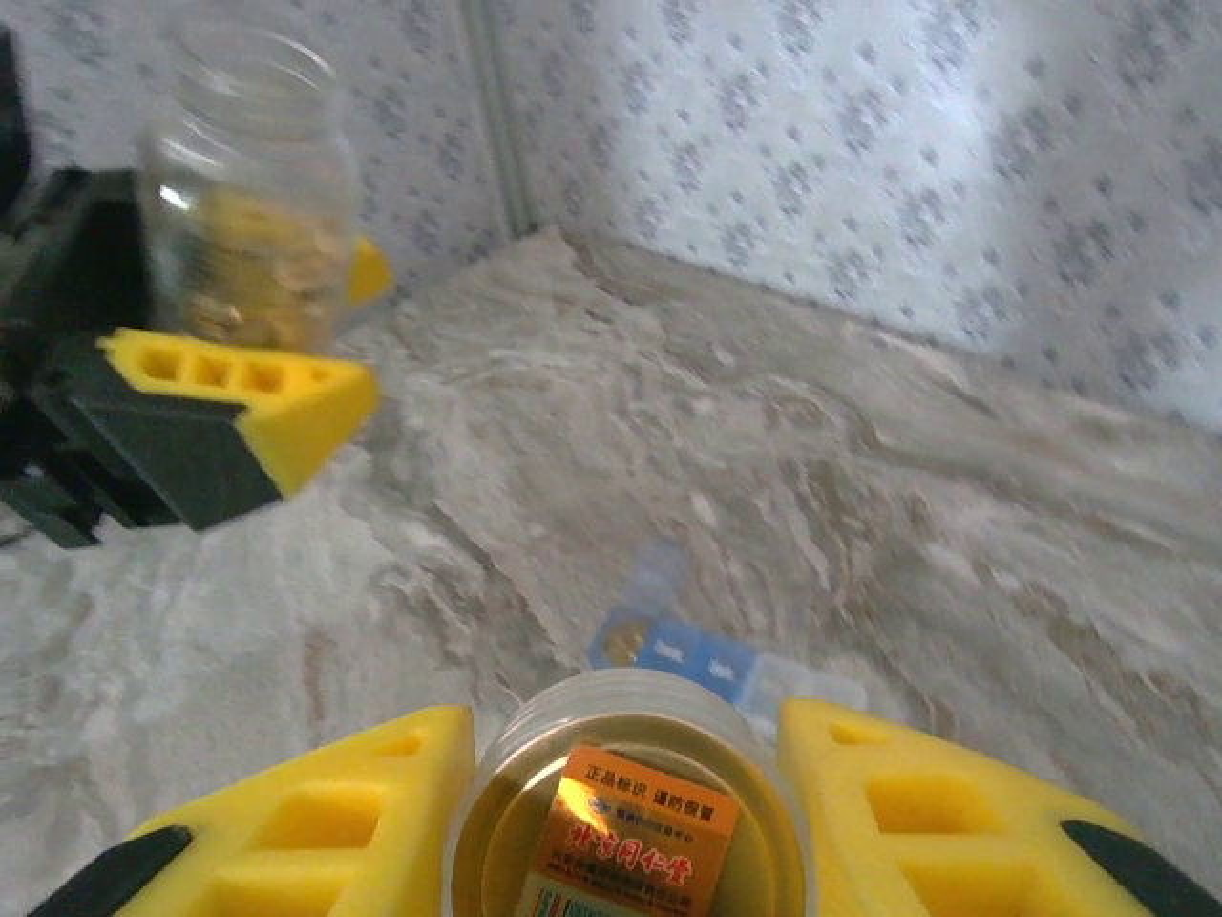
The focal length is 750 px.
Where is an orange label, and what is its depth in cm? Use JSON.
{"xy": [638, 835], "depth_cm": 7.4}
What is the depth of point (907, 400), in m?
0.563
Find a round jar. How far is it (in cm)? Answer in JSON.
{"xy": [249, 163], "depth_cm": 17.0}
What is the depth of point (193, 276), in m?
0.186
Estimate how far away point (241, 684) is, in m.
0.445
